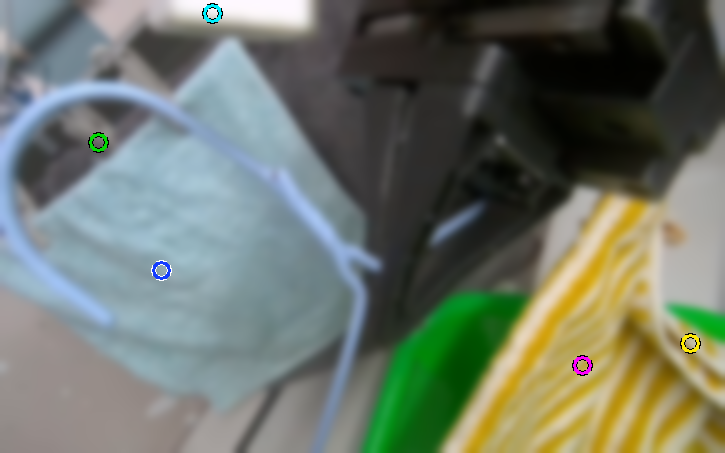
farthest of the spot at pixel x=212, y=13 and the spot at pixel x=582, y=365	The spot at pixel x=582, y=365
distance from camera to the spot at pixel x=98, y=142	29cm
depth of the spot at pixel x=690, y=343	24cm
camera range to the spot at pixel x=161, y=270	31cm
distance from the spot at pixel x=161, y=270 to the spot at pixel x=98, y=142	11cm
